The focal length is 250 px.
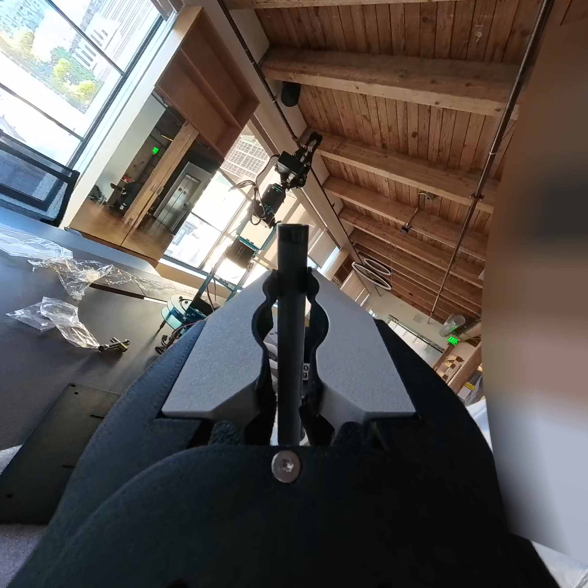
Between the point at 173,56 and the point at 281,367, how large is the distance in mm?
3231

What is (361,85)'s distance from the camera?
237.7cm

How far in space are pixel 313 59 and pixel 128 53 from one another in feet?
6.227

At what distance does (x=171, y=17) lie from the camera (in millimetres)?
2388

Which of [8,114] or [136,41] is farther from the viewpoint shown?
[136,41]

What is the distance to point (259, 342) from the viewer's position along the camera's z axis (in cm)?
8.5

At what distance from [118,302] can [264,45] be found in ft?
13.054

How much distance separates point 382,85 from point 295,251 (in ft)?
9.606

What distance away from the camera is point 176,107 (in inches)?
98.59

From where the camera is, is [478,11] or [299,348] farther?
[478,11]

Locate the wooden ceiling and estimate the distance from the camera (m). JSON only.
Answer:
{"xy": [397, 127], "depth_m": 2.947}

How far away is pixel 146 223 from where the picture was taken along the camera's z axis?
2.851m

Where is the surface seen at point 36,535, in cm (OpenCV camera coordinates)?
(-16.2, 15.2, 15.5)

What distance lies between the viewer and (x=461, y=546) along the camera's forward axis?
4.0 cm

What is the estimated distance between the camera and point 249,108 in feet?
10.099

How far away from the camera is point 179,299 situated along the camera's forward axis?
0.450m

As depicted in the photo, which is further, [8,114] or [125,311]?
[8,114]

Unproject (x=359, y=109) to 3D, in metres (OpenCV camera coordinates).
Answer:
(0.823, -2.296, 3.075)

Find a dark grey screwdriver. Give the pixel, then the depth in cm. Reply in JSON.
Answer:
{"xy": [290, 334], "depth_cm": 14.5}
